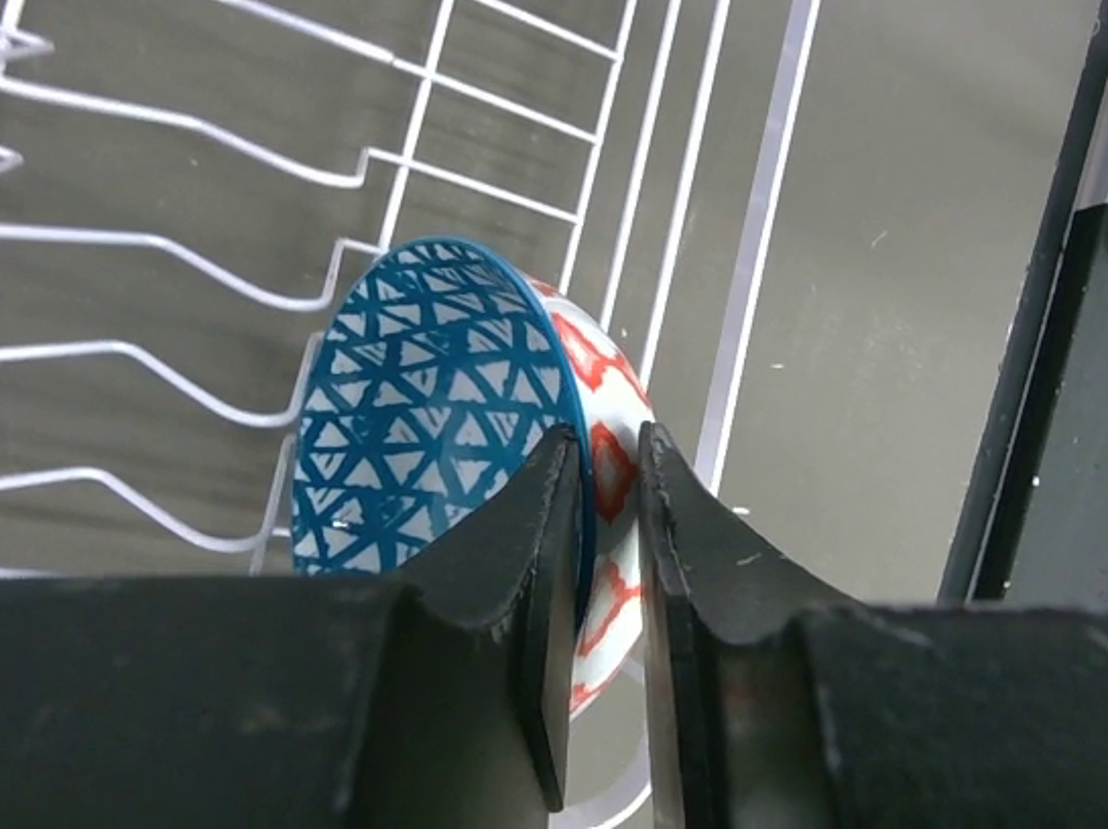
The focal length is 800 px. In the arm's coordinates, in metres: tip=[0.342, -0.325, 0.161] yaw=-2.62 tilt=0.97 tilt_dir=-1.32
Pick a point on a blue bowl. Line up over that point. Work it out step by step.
Blue bowl: pixel (440, 380)
Spot straight below the gripper: (607, 445)
Error right in the picture ~ -0.020 m
Error up in the picture ~ 0.011 m
Picture right, in the arm's axes = (cos(yaw), sin(yaw)) = (cos(-2.62), sin(-2.62)) = (-0.867, -0.498)
Picture up, in the arm's axes = (-sin(yaw), cos(yaw)) = (0.498, -0.867)
Move = error right * picture right + error up * picture up = -0.020 * (-0.867, -0.498) + 0.011 * (0.498, -0.867) = (0.023, 0.000) m
Goal = tip + move = (0.342, -0.325) + (0.023, 0.000) = (0.365, -0.325) m
Distance to move = sqrt(0.023**2 + 0.000**2) = 0.023 m
Already lined up (within 0.02 m)? 0.023 >= 0.02, so no
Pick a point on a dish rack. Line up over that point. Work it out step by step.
Dish rack: pixel (458, 51)
Spot straight below the gripper: (607, 445)
Error right in the picture ~ -0.006 m
Error up in the picture ~ 0.127 m
Picture right, in the arm's axes = (cos(yaw), sin(yaw)) = (cos(-2.62), sin(-2.62)) = (-0.867, -0.498)
Picture up, in the arm's axes = (-sin(yaw), cos(yaw)) = (0.498, -0.867)
Move = error right * picture right + error up * picture up = -0.006 * (-0.867, -0.498) + 0.127 * (0.498, -0.867) = (0.068, -0.107) m
Goal = tip + move = (0.342, -0.325) + (0.068, -0.107) = (0.410, -0.432) m
Distance to move = sqrt(0.068**2 + (-0.107)**2) = 0.127 m
Already lined up (within 0.02 m)? 0.127 >= 0.02, so no
